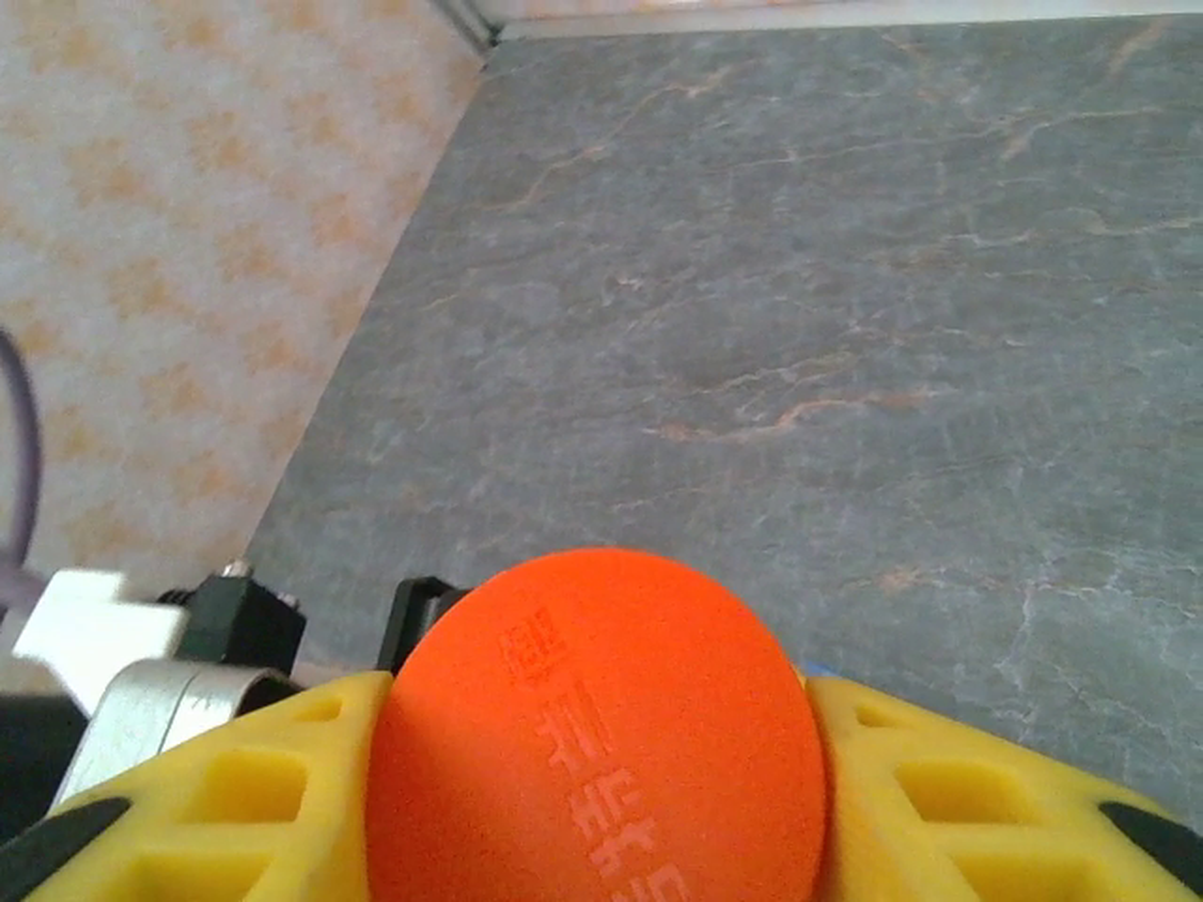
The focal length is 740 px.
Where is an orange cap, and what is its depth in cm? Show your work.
Pixel: (598, 733)
Edge pixels: (378, 726), (814, 726)
Size in the image = 814 - 378 = 436 px
True size ≈ 4.5 cm
Distance = focal length × true size / size in the image = 740 × 4.5 / 436 = 7.6 cm
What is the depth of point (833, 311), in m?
0.449
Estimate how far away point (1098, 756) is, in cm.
31.7
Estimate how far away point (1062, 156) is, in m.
0.405
